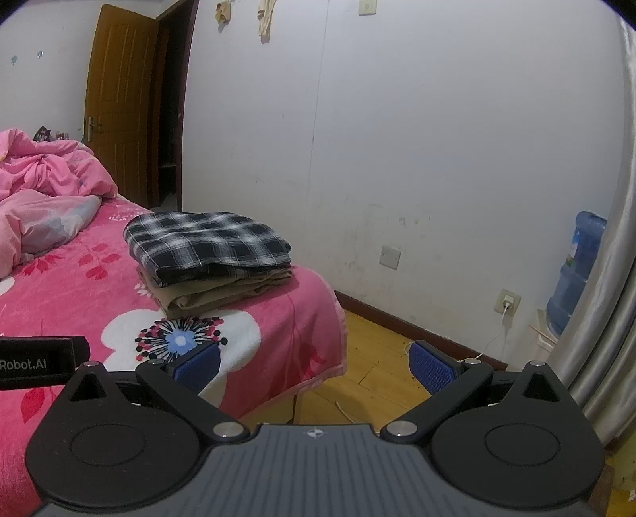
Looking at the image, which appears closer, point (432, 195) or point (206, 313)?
point (206, 313)

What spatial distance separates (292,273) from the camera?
54.7 cm

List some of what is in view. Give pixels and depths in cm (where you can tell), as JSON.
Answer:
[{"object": "dark doorway", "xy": [170, 119], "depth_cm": 208.1}, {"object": "switch plate", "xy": [390, 257], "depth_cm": 119.4}, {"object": "socket", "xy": [507, 304], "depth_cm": 93.5}, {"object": "grey curtain", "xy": [608, 310]}]

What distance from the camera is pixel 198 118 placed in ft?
5.086

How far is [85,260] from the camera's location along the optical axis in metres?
0.530

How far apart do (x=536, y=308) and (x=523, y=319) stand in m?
0.071

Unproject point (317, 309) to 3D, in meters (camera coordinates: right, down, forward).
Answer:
(-0.004, 0.058, 0.530)

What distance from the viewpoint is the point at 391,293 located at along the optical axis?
1.250m

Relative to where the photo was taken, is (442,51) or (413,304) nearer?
(442,51)

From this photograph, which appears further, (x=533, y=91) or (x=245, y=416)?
(x=533, y=91)

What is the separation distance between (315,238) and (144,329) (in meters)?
1.054

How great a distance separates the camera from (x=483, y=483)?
39 millimetres

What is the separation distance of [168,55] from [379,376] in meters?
2.730

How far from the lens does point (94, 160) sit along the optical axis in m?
0.820

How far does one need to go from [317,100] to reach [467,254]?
876mm

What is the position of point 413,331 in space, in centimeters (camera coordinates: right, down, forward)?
(40.9, 23.6, 123.6)

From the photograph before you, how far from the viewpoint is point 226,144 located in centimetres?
148.1

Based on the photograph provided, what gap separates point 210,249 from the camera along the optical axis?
411mm
